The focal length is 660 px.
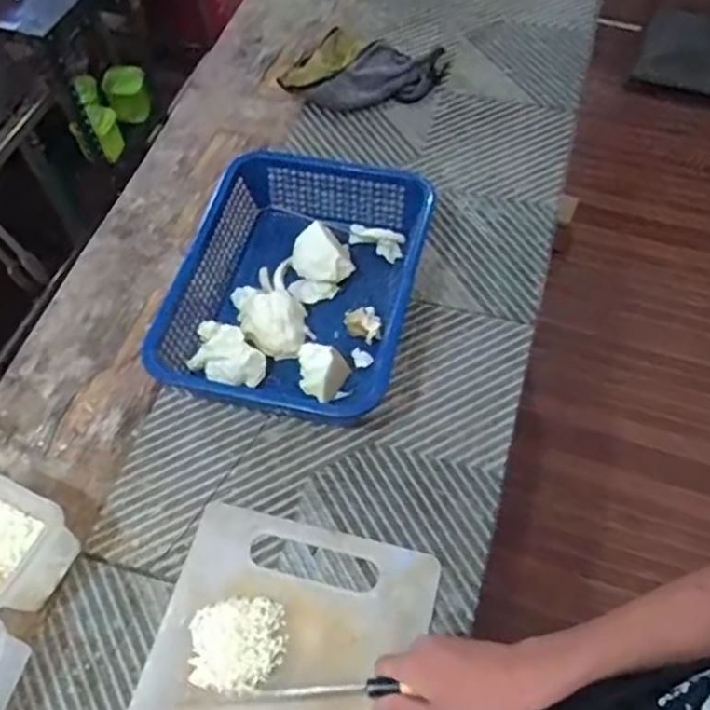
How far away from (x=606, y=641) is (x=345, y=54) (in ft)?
2.94

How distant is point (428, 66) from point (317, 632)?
0.78 metres

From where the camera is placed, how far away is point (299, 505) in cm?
68.6

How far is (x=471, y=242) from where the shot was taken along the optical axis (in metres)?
0.88

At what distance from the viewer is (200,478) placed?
706 millimetres

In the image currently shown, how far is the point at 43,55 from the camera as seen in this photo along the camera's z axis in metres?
1.38

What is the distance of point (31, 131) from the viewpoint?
1.45 metres

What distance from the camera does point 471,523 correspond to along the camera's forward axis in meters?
0.67

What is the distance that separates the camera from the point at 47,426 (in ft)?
2.47

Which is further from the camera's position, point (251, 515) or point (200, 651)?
point (251, 515)

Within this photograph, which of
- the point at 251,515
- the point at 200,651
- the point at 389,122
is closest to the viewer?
the point at 200,651

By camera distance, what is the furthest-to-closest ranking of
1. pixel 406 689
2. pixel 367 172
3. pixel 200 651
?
pixel 367 172 → pixel 200 651 → pixel 406 689

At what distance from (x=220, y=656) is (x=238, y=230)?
1.645 feet

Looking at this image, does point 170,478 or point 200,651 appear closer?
point 200,651

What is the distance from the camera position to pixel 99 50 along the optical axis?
5.604 ft

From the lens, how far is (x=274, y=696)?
577mm

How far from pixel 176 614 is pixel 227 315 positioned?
0.34 metres

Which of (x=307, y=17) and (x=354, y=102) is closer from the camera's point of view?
(x=354, y=102)

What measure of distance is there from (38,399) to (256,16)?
72.4cm

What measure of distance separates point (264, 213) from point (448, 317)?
0.892 feet

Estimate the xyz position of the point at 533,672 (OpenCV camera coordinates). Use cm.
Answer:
(13.5, 24.1, 48.9)

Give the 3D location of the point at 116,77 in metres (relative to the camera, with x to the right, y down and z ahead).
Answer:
(-0.580, -0.671, 1.671)

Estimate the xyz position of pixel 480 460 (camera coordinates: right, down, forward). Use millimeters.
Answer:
(135, 115, 711)
